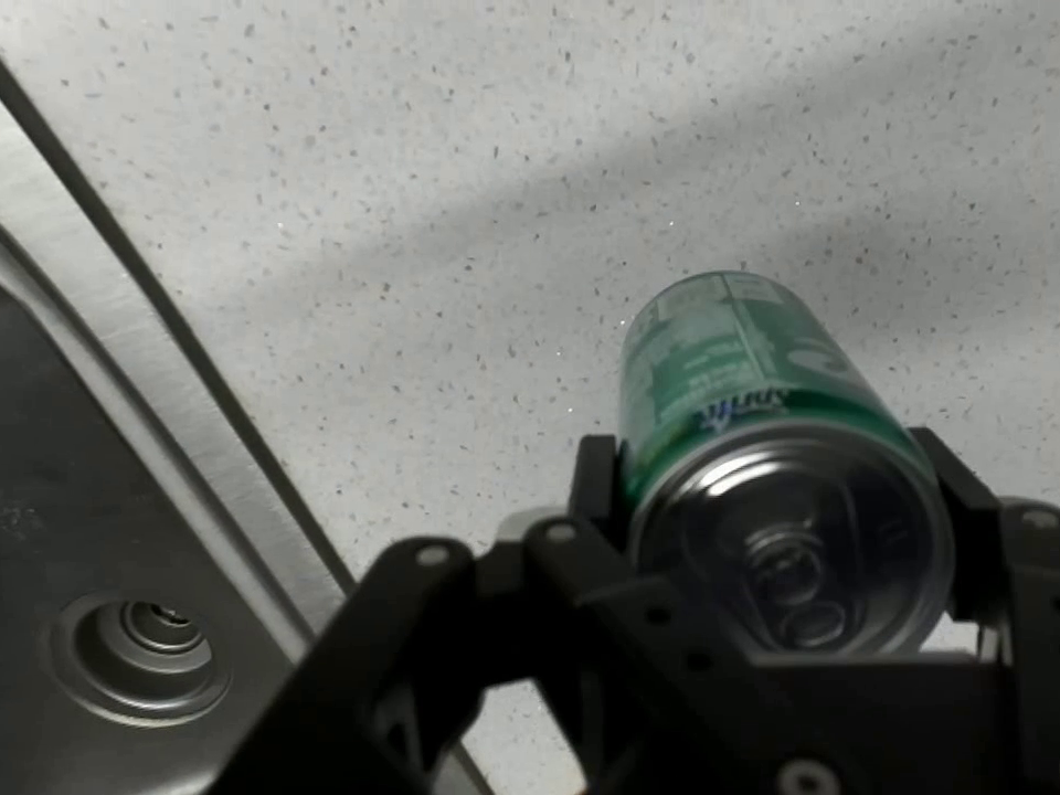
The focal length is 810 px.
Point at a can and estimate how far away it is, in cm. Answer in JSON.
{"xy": [788, 522], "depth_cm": 13.6}
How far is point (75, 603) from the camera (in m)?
0.506
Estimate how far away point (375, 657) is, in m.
0.096
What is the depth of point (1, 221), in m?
0.276
